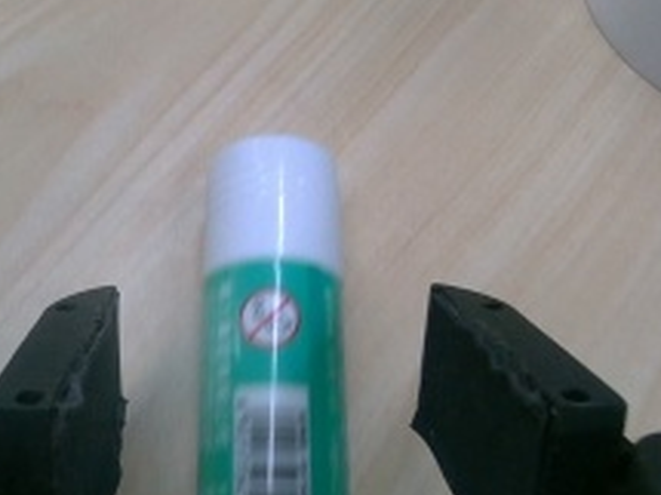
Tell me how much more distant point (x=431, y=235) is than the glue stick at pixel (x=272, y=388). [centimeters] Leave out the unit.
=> 4.8
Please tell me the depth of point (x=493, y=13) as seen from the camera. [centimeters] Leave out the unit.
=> 19.3
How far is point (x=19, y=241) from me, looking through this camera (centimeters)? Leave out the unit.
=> 12.9
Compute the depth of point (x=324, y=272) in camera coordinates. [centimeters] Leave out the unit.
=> 12.2
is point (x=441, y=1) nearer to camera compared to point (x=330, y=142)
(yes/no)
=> no
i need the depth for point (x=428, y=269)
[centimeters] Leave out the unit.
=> 15.2
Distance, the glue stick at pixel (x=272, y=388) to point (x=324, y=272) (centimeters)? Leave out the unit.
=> 2.5
